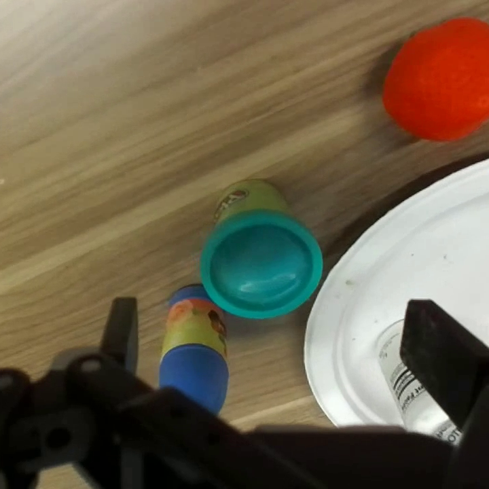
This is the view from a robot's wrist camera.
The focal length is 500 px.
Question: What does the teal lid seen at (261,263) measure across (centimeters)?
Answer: 5.0 centimeters.

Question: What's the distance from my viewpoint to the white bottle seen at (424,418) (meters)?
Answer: 0.235 meters.

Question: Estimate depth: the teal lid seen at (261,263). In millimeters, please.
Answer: 212 millimeters.

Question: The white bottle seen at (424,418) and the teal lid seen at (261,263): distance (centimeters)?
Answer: 11.2 centimeters.

